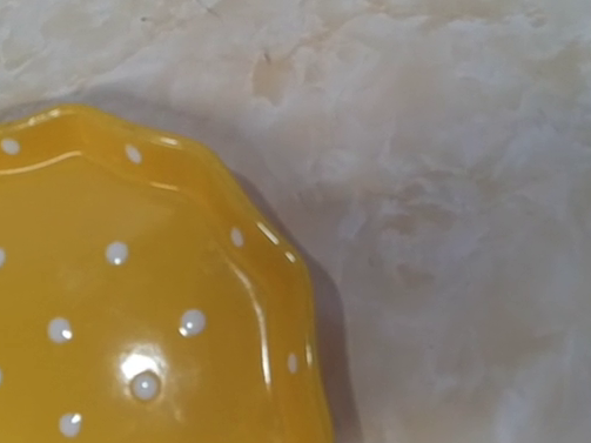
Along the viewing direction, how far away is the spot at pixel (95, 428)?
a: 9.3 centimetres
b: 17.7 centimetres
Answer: b
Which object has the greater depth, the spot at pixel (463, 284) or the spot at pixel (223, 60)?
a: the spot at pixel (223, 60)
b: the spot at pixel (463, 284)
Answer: a
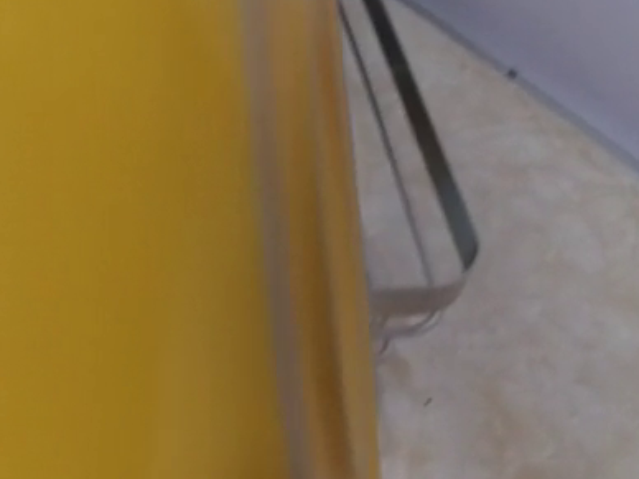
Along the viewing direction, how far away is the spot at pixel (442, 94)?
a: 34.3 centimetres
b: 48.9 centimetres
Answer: b
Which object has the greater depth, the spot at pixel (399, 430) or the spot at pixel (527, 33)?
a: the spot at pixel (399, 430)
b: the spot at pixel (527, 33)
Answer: b
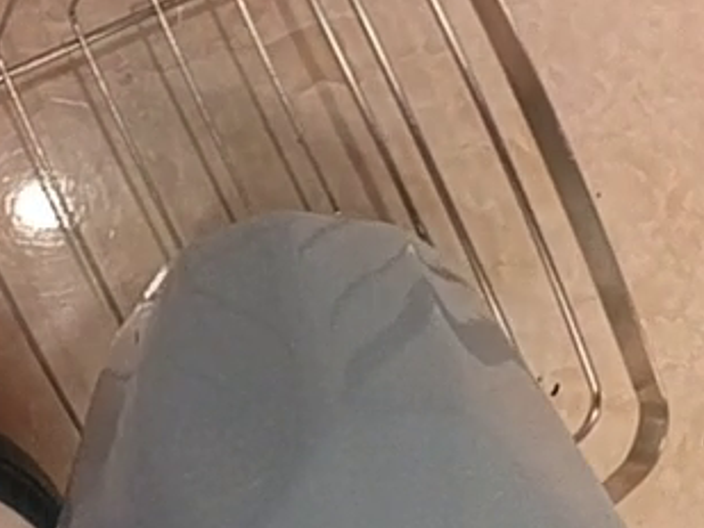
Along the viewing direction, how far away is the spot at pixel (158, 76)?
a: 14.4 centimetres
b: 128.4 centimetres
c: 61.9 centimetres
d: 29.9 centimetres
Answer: d
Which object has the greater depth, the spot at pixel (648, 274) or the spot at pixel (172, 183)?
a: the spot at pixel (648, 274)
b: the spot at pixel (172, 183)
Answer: a
